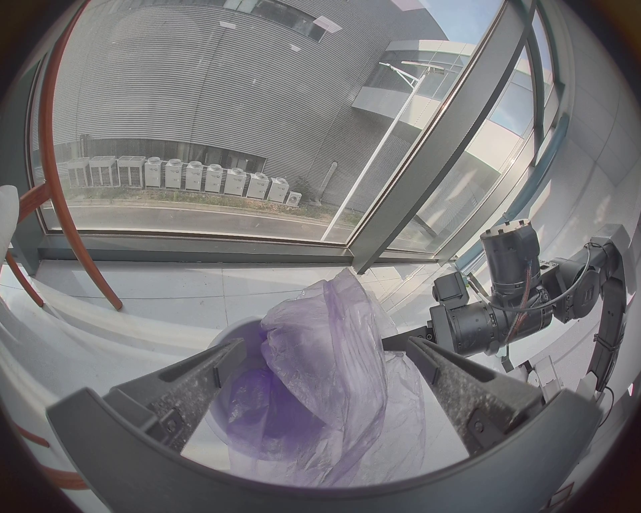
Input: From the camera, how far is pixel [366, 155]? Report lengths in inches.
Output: About 22.9 in
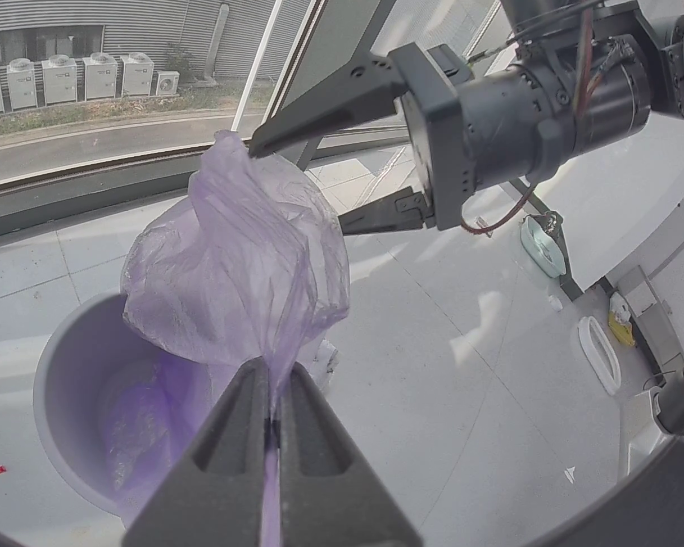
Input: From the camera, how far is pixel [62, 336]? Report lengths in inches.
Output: About 7.3 in
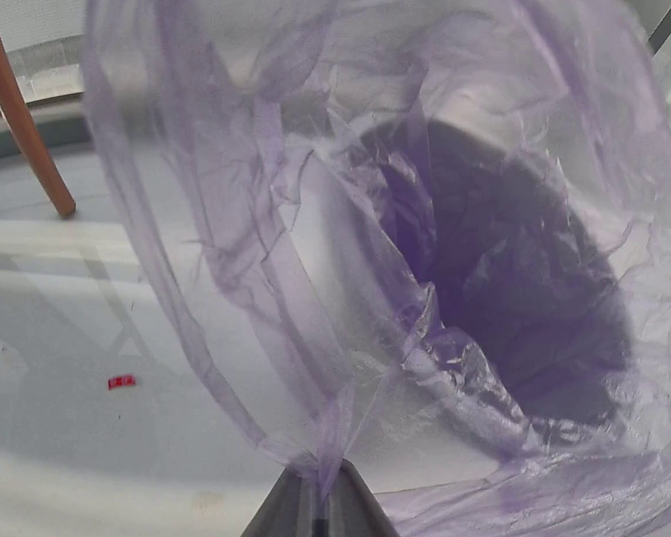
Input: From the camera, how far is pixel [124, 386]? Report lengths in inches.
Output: About 9.8 in
